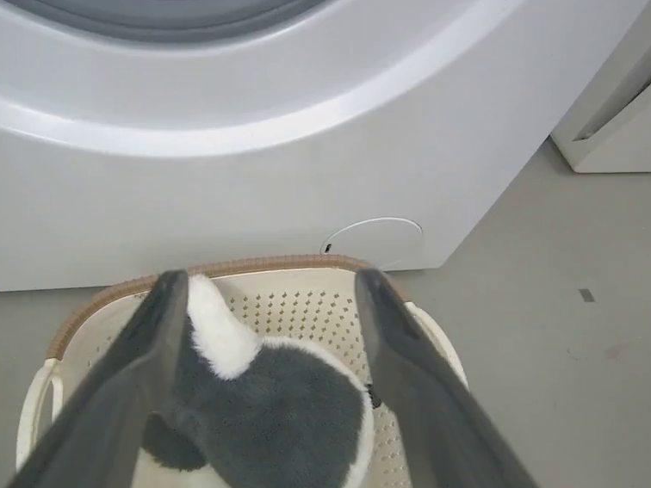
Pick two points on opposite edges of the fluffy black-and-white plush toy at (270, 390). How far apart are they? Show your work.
Actual size ≈ 12.6 cm
Opposite edges: (227, 482), (296, 339)
Size in pixels = √((296 - 227)² + (482 - 339)²) = 159 px
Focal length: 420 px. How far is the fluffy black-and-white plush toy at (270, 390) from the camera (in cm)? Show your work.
Depth = focal length × actual size / size in pixels = 420 × 12.6 / 159 = 33.3 cm
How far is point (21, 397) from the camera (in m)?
0.441
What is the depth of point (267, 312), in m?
0.425
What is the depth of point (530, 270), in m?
0.582
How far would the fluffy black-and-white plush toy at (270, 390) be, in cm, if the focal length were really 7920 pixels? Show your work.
Depth = focal length × actual size / size in pixels = 7920 × 12.6 / 159 = 627.6 cm
